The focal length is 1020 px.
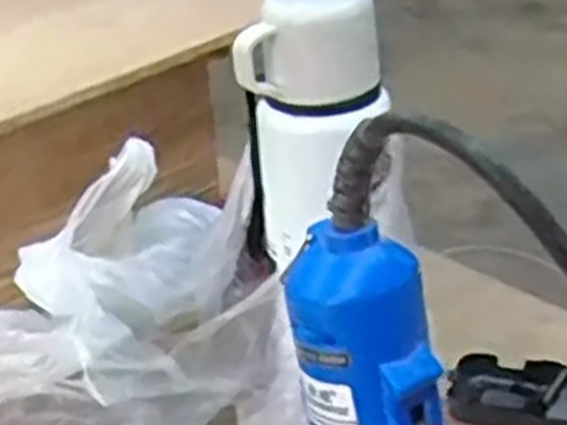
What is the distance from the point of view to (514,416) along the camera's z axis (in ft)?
1.949

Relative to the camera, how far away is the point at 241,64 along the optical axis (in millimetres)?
526

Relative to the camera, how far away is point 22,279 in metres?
0.587

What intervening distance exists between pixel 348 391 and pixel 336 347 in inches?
0.59

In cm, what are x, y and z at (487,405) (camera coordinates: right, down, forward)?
(11.8, 11.2, 59.7)

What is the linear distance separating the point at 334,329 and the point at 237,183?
33.5cm

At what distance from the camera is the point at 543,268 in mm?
1940

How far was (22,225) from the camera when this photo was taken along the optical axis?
2.066ft

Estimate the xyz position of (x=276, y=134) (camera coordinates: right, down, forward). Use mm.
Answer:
(-4, -42, 558)

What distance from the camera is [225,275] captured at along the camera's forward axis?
61.9cm

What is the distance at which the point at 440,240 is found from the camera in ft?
6.604

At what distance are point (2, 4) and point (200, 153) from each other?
17.2 cm

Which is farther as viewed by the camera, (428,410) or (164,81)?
(164,81)

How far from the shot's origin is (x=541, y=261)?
6.342ft

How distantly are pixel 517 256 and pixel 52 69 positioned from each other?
1469mm

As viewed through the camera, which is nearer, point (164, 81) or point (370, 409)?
point (370, 409)

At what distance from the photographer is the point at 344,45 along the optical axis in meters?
0.520

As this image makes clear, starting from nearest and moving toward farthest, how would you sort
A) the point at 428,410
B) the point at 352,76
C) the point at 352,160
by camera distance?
the point at 352,160, the point at 428,410, the point at 352,76

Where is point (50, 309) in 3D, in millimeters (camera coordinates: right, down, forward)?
(-138, 57, 592)

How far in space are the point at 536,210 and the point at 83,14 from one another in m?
0.516

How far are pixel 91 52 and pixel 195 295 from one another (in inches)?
6.71

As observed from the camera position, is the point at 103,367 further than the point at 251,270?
No

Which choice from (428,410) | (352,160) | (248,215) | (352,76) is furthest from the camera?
(248,215)
